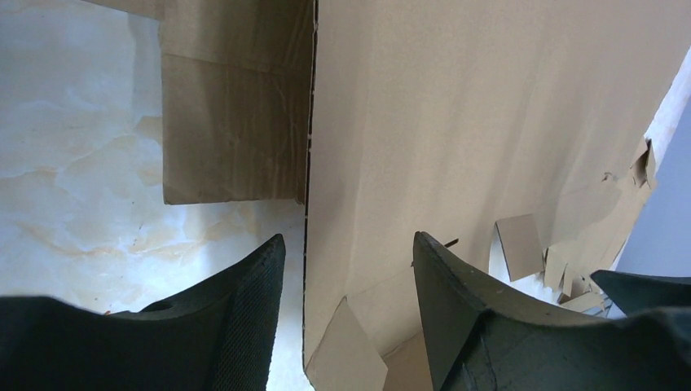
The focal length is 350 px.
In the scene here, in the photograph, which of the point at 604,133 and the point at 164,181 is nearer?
the point at 164,181

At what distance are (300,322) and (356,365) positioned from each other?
0.193ft

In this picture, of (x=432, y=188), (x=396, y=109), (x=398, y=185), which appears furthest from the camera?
(x=432, y=188)

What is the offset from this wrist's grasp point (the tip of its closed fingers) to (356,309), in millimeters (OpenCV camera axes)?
(3, 54, 79)

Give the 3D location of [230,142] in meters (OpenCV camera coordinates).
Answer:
(-0.053, -0.023, 0.155)

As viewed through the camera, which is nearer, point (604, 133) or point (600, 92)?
point (600, 92)

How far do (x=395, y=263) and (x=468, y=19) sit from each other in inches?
6.17

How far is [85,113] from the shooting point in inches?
5.21

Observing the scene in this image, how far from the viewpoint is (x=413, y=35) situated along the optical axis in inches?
6.94

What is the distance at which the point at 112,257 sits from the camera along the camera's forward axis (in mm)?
154

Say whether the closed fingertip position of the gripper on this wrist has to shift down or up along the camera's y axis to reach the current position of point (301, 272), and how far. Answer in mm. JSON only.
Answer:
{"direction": "down", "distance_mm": 29}

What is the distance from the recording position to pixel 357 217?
0.196m

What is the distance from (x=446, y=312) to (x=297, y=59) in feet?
0.427

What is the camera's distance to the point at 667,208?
64.4 cm

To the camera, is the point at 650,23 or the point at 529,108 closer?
the point at 529,108

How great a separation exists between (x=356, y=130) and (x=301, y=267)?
0.097m

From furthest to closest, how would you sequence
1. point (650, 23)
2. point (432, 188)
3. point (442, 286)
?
point (650, 23) → point (432, 188) → point (442, 286)

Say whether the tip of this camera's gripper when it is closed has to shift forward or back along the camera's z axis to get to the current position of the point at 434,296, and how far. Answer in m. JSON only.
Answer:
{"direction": "back", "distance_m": 0.039}

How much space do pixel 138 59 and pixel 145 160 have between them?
0.041 meters

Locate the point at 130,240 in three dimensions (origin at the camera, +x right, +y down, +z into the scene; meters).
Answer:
(-0.099, 0.020, 0.156)

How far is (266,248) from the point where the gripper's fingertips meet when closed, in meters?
0.040

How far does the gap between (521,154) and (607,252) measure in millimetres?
435

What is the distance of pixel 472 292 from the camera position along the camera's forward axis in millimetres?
84

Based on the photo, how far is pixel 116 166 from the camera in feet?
0.472

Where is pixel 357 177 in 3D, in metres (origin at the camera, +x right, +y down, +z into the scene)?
(0.003, -0.009, 0.183)

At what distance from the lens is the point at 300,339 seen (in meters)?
0.238

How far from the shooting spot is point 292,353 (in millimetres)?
239
